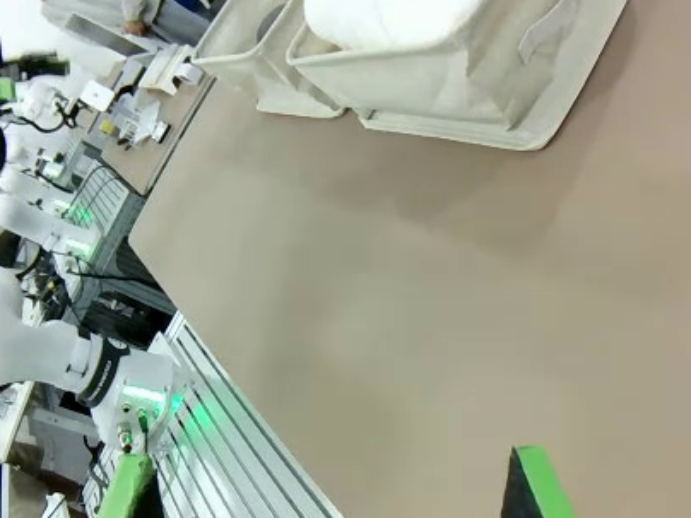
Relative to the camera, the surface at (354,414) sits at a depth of 0.492 m.
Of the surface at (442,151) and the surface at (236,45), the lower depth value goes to the surface at (442,151).
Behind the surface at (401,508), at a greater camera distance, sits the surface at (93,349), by 0.600 m.
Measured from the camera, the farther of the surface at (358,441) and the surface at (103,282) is the surface at (103,282).
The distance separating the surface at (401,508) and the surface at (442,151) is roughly 0.316 m.
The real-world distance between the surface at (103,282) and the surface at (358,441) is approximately 1.856 m.
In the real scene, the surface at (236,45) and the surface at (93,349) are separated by 0.568 m, point to point.
